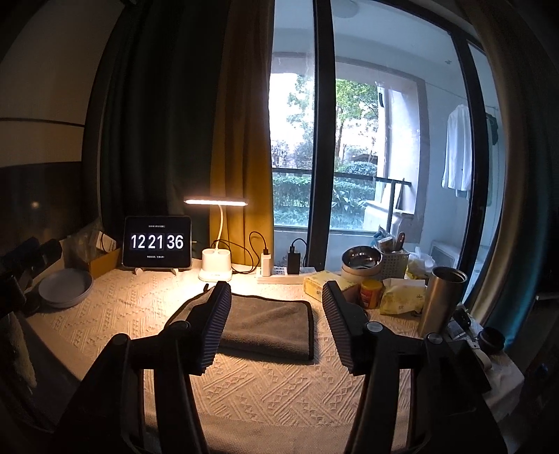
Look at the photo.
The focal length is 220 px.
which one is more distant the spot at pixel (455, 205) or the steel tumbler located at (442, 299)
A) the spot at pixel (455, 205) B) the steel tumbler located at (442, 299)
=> A) the spot at pixel (455, 205)
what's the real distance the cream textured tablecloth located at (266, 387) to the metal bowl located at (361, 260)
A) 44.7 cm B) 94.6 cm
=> A) 44.7 cm
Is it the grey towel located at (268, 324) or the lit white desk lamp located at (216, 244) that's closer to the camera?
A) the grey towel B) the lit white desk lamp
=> A) the grey towel
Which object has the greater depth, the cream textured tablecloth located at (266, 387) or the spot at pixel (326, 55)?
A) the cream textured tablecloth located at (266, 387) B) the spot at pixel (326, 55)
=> B) the spot at pixel (326, 55)
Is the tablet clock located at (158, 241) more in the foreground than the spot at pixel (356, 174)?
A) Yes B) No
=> A) Yes
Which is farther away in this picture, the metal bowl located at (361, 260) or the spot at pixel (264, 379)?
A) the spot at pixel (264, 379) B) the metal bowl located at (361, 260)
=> B) the metal bowl located at (361, 260)
